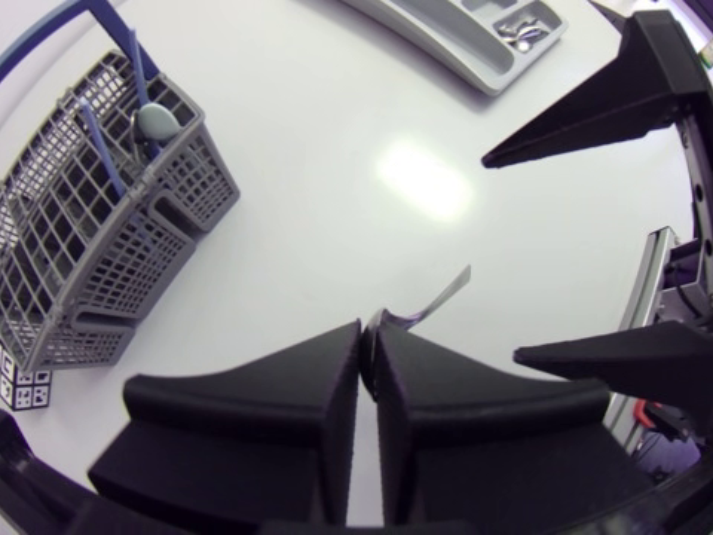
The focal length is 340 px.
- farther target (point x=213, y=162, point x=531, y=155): Point x=213, y=162.
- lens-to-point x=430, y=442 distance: 4 cm.
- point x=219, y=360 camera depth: 26 cm.
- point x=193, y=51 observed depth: 32 cm.
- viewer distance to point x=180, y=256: 26 cm.
